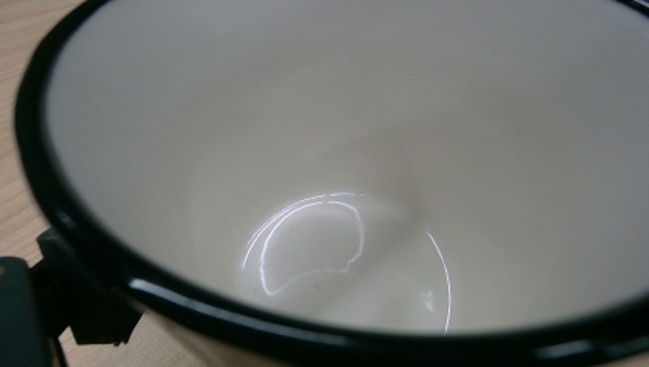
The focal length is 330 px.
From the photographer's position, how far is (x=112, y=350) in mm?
109

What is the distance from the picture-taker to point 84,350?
93 millimetres

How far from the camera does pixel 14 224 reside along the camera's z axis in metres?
0.139

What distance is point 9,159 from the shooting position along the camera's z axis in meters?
0.160

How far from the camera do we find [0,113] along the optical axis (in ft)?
0.595
